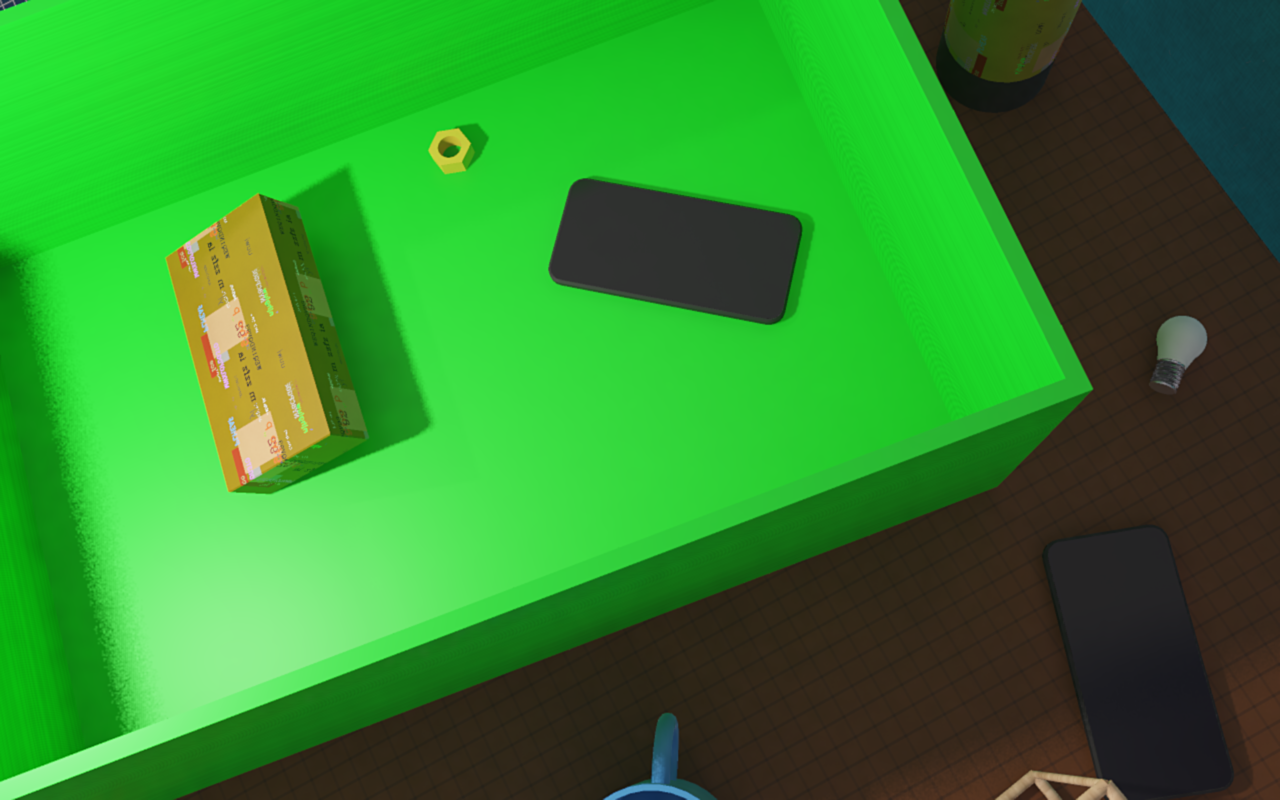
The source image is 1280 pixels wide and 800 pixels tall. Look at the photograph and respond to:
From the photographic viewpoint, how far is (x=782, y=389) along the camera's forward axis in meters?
0.776

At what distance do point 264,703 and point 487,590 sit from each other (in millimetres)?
235

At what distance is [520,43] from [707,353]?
0.820ft

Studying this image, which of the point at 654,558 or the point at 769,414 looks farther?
the point at 769,414

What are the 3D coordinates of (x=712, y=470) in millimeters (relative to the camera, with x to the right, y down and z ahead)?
(46, 45, 766)

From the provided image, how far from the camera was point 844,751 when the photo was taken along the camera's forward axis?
716mm

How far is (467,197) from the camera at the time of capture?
2.733 ft

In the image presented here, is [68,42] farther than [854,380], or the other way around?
[854,380]

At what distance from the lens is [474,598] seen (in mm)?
758

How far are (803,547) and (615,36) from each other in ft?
1.296

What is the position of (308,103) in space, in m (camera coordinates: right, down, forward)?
(-0.220, -0.197, 0.801)

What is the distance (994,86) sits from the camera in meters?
0.786

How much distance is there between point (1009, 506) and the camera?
746mm

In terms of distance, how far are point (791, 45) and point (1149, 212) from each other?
0.260m

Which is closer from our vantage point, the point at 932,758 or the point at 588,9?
the point at 932,758

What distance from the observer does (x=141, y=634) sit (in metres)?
0.771

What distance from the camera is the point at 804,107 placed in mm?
828
